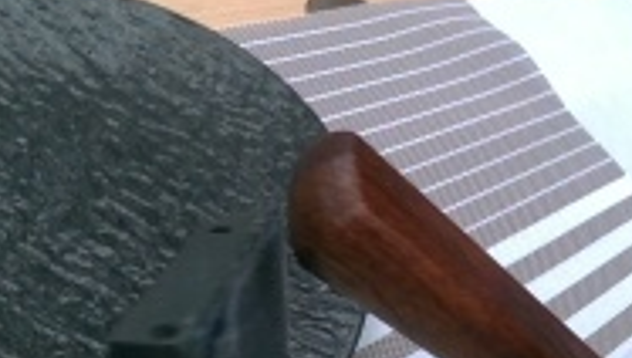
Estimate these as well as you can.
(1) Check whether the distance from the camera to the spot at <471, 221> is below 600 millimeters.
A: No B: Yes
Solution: B
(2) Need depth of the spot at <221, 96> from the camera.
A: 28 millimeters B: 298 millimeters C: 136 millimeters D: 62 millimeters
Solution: B
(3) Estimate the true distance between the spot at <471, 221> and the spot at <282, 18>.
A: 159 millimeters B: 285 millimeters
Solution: A
